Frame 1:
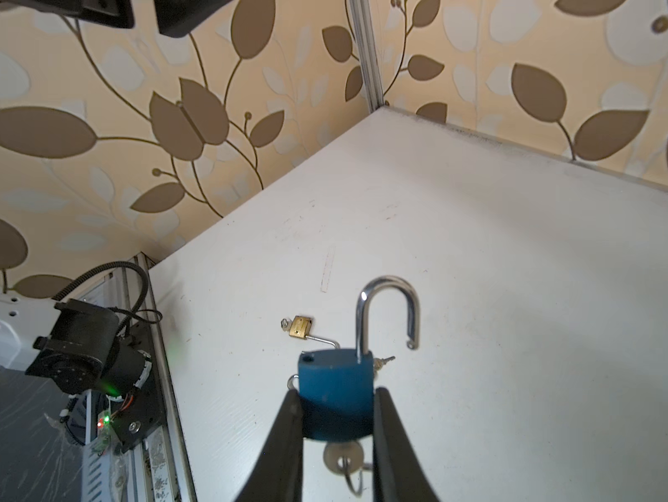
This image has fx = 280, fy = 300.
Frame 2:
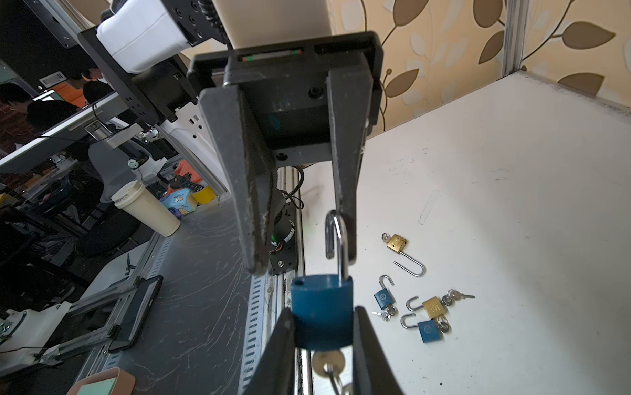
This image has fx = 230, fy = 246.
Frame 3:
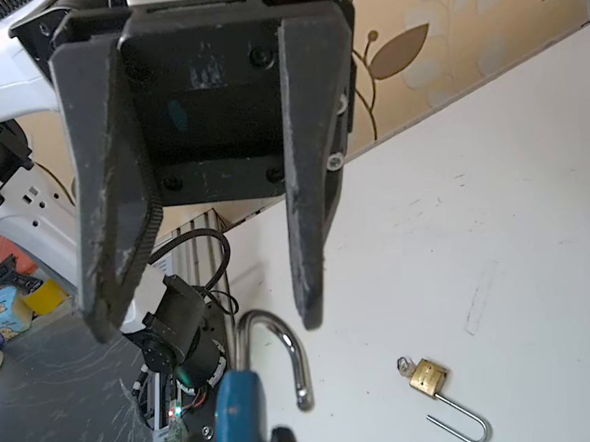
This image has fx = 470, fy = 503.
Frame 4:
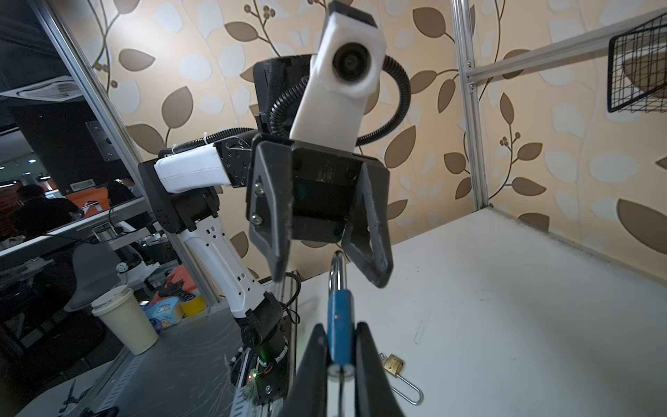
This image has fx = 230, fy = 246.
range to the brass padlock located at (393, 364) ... 43.6 centimetres.
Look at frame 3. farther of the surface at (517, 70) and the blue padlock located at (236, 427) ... The surface at (517, 70).
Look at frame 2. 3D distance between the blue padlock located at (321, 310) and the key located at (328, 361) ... 2.3 centimetres.
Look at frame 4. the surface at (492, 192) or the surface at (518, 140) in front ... The surface at (518, 140).
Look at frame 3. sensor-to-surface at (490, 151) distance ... 67.0 centimetres.
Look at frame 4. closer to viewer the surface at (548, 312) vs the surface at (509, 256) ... The surface at (548, 312).
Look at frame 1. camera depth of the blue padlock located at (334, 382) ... 8.8 centimetres.
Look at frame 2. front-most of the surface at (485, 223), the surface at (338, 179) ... The surface at (338, 179).
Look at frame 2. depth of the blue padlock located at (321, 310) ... 8.8 centimetres.
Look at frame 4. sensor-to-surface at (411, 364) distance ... 43.7 centimetres.
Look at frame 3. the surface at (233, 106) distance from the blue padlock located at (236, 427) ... 10.3 centimetres.
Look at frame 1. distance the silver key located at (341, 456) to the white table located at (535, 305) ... 35.3 centimetres.
